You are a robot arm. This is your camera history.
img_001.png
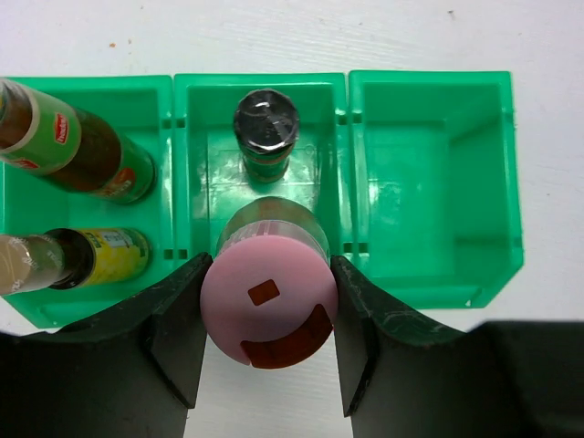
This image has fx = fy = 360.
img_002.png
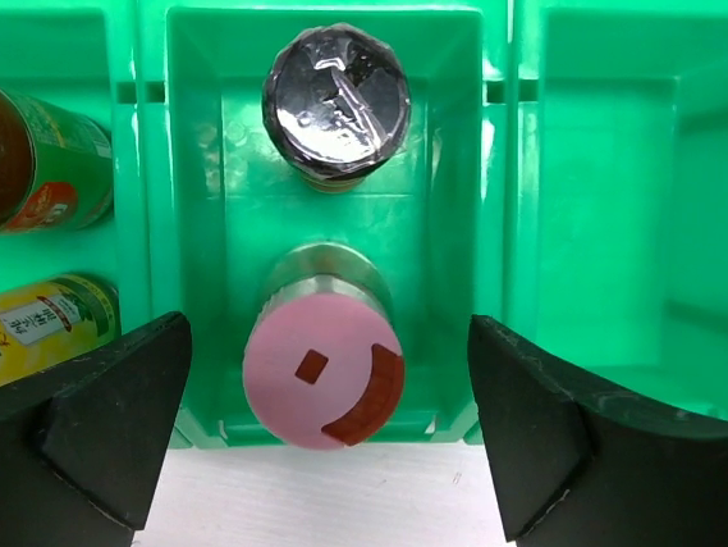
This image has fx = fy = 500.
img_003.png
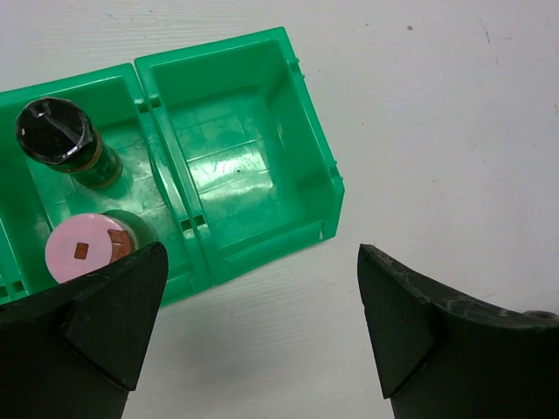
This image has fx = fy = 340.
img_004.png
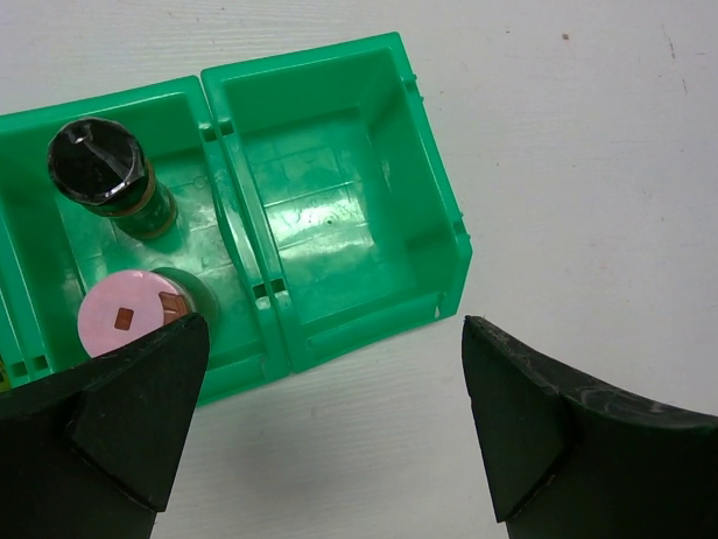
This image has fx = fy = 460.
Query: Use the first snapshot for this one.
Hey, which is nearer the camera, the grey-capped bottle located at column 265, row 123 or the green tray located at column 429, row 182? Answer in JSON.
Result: {"value": "grey-capped bottle"}
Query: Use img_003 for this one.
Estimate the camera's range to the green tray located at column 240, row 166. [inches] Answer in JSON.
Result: {"value_in": 13.1}
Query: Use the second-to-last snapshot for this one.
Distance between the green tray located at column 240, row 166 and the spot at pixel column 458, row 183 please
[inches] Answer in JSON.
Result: {"value_in": 10.1}
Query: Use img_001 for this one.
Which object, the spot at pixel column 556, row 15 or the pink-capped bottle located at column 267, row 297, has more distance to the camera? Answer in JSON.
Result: {"value": "spot at pixel column 556, row 15"}
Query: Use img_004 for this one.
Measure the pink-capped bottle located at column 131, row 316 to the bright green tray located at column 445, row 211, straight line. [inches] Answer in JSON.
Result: {"value_in": 7.0}
